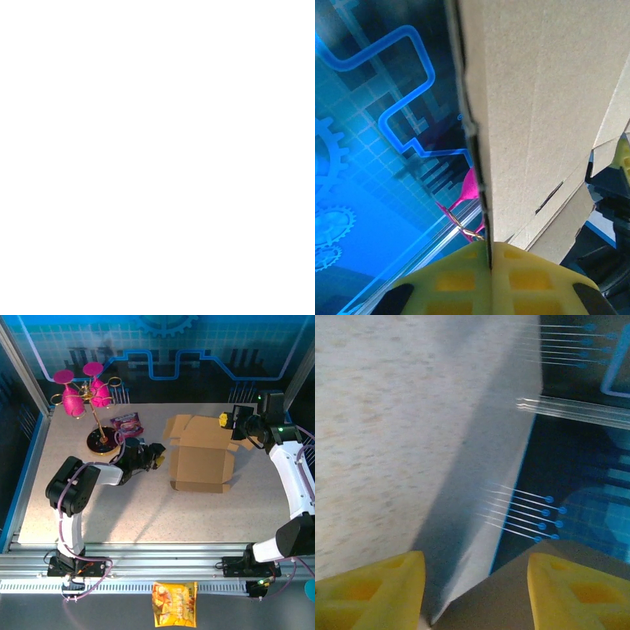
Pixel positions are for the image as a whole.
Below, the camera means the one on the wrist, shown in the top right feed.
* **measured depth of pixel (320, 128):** 44.0 centimetres
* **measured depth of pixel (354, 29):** 38.7 centimetres
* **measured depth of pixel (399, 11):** 41.3 centimetres
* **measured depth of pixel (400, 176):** 63.2 centimetres
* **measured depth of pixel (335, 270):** 66.9 centimetres
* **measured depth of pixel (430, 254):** 88.9 centimetres
